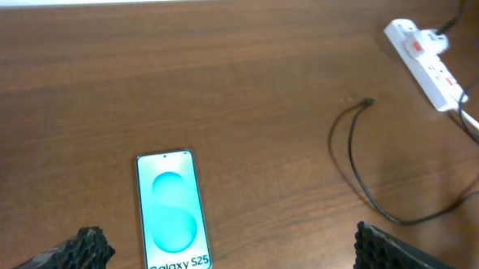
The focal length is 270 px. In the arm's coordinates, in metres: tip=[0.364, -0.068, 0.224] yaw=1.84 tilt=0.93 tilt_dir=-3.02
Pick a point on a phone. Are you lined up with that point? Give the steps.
Phone: pixel (178, 257)
Going straight down, the gripper lands at: (194, 266)
Error right in the picture ≈ -0.018 m
Error up in the picture ≈ 0.008 m
Picture right, in the arm's axes = (cos(yaw), sin(yaw)) = (cos(1.84), sin(1.84)) = (-0.266, 0.964)
Picture up, in the arm's axes = (-sin(yaw), cos(yaw)) = (-0.964, -0.266)
Move = error right · picture right + error up · picture up = -0.018 · (-0.266, 0.964) + 0.008 · (-0.964, -0.266) = (-0.003, -0.019) m
New position = tip + move = (0.364, -0.068) + (-0.003, -0.019) = (0.361, -0.087) m
Length of the move = √((-0.003)² + (-0.019)²) = 0.019 m
Lined up (within 0.02 m)? 0.019 < 0.02, so yes
